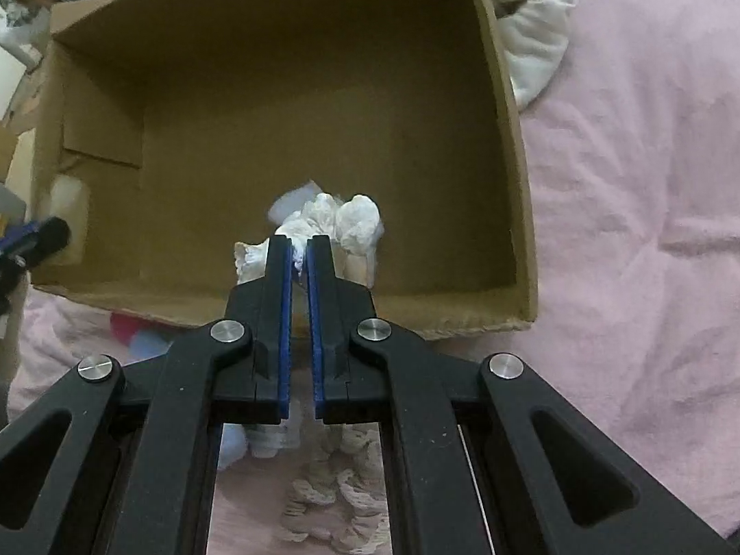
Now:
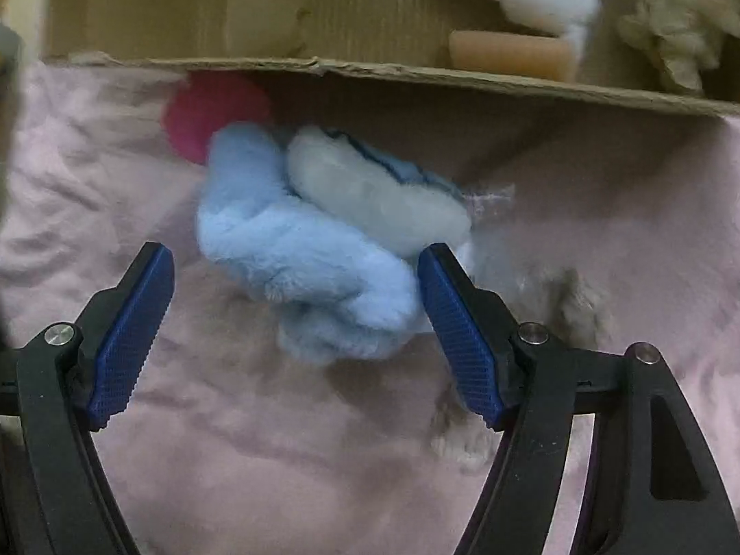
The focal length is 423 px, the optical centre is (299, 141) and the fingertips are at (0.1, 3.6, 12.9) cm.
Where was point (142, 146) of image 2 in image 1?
[103, 332]
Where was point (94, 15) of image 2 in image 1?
[58, 265]
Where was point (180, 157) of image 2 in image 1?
[121, 344]
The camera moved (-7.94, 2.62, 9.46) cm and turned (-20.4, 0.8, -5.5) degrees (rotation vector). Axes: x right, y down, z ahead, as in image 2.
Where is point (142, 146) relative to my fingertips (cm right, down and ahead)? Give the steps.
Match in image 1: (103, 332)
Lens distortion: too large to triangulate
Estimated depth ≈ 21.5 cm
Right of the camera ≈ -8.4 cm
Down from the camera ≈ 0.2 cm
From the fingertips = (right, down, depth) - fingertips = (-8.4, 0.2, 21.5) - (0.1, 3.6, 12.9) = (-8.5, -3.4, 8.6) cm
Between the fingers? no
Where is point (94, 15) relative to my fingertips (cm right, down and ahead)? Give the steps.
Match in image 1: (58, 265)
Lens distortion: too large to triangulate
Estimated depth ≈ 16.4 cm
Right of the camera ≈ -9.0 cm
Down from the camera ≈ -5.6 cm
From the fingertips = (right, down, depth) - fingertips = (-9.0, -5.6, 16.4) - (0.1, 3.6, 12.9) = (-9.1, -9.2, 3.5) cm
Between the fingers? no
